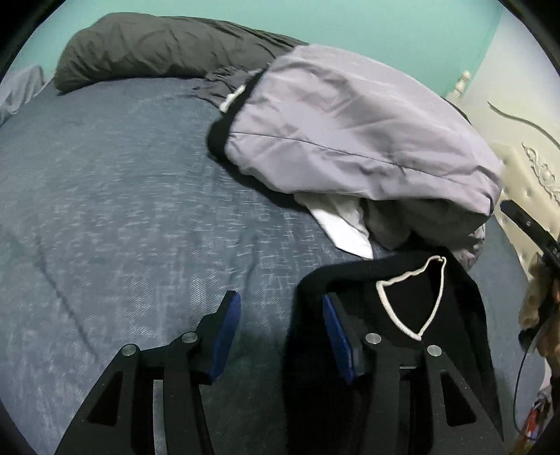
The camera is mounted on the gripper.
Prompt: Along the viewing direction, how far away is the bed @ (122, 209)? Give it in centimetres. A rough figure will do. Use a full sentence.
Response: From the lens, the bed @ (122, 209) is about 17 cm away.

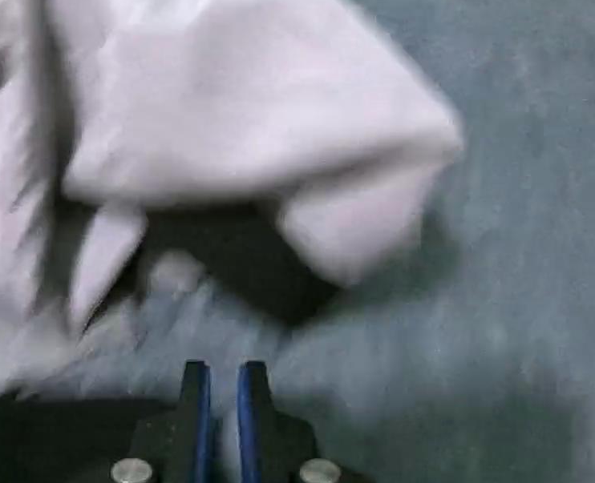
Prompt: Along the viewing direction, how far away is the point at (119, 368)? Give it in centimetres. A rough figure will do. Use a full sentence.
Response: From the lens, the point at (119, 368) is about 16 cm away.

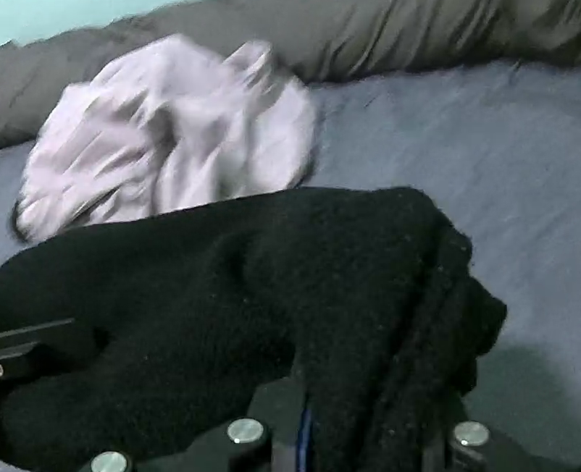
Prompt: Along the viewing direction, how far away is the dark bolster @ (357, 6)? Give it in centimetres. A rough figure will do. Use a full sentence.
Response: From the lens, the dark bolster @ (357, 6) is about 75 cm away.

